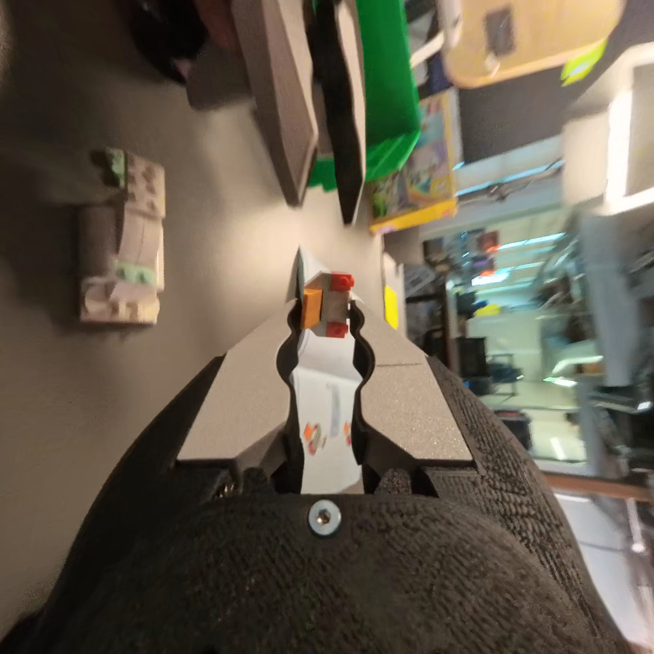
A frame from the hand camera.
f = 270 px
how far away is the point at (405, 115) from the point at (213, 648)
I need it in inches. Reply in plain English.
The distance is about 22.7 inches.

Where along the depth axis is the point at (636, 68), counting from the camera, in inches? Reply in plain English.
Maybe 15.0 inches.

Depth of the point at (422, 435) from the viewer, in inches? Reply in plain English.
2.7 inches, roughly.

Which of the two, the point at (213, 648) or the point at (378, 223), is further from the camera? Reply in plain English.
Probably the point at (378, 223).

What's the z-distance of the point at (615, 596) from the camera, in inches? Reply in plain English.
Around 180.0 inches.

